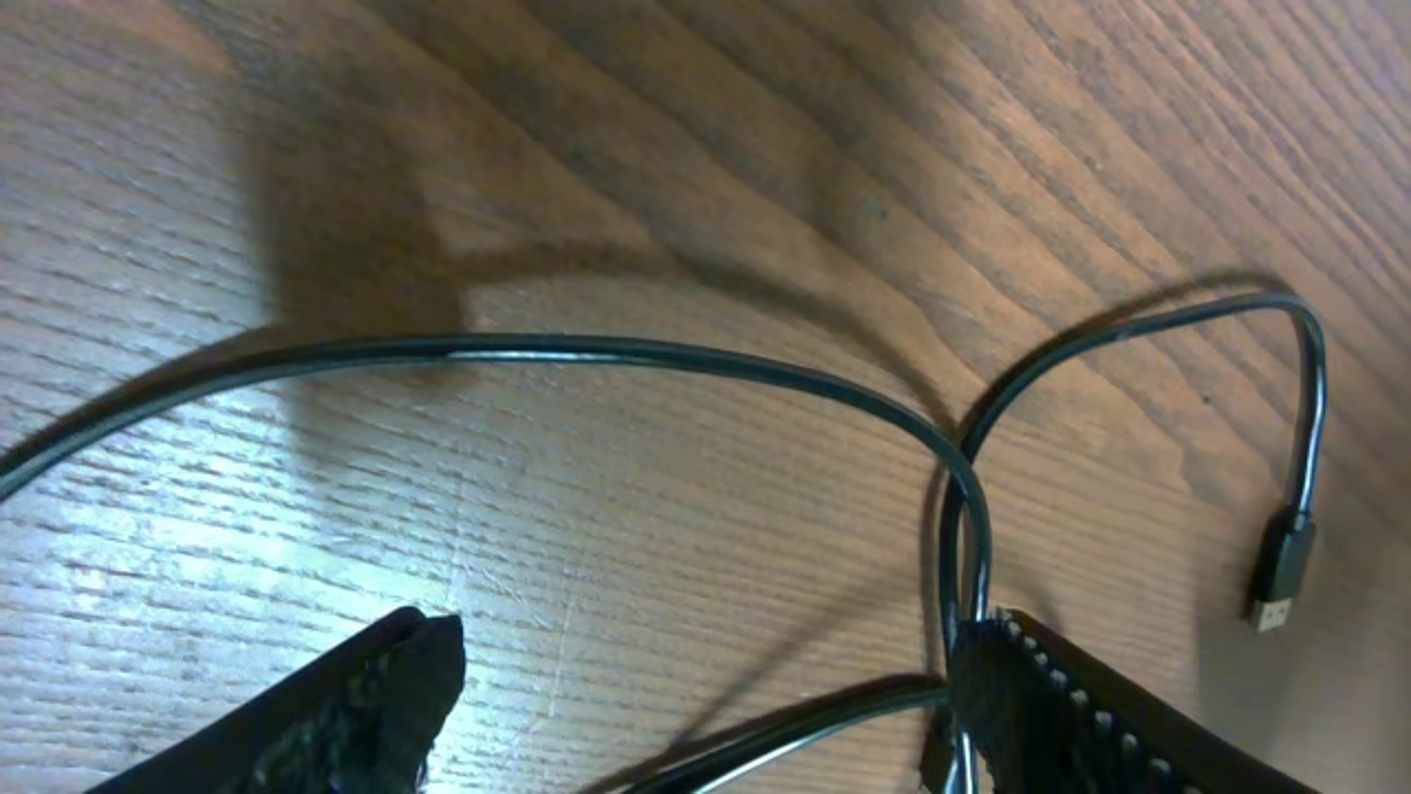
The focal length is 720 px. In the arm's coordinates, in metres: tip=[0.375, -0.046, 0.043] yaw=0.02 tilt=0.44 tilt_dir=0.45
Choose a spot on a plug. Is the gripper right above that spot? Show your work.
Plug: at (1286, 548)
Spot straight below the gripper: (600, 501)
Gap right in the image ≈ 0.225 m
Gap up in the image ≈ -0.051 m
Image right, in the arm's axes = (cos(yaw), sin(yaw)) = (cos(0.02), sin(0.02)) = (1.000, 0.020)
Image up, in the arm's axes = (-sin(yaw), cos(yaw)) = (-0.020, 1.000)
Move = gap right × image right + gap up × image up = 0.225 × (1.000, 0.020) + (-0.051) × (-0.020, 1.000) = (0.226, -0.046) m
Target = tip + move = (0.375, -0.046) + (0.226, -0.046) = (0.601, -0.092) m
Length of the move = √(0.226² + (-0.046)²) = 0.231 m
Lined up (within 0.02 m)? 0.231 ≥ 0.02, so no
